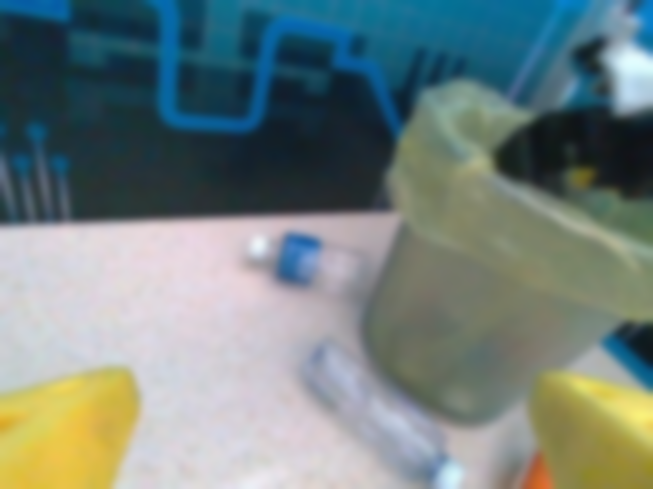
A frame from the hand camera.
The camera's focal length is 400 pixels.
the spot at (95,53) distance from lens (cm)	42
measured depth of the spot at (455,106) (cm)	40
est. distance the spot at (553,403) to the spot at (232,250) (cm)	52
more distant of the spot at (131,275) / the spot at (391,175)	spot at (131,275)
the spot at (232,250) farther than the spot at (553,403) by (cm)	48
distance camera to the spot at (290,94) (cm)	54
